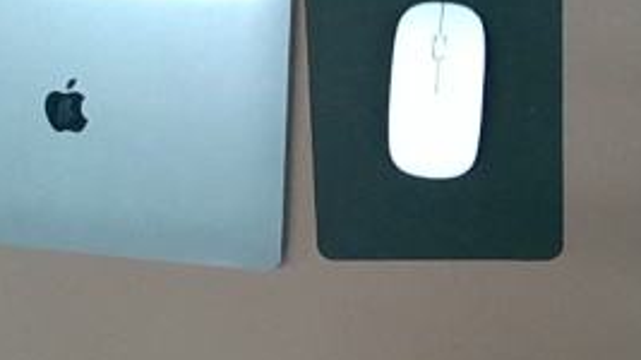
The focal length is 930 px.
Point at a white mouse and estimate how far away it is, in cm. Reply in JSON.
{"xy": [440, 37], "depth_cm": 58.4}
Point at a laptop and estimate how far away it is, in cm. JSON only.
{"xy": [66, 97], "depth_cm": 62.3}
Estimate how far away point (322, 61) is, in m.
0.61
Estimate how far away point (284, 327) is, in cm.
64.5
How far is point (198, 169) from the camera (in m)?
0.62
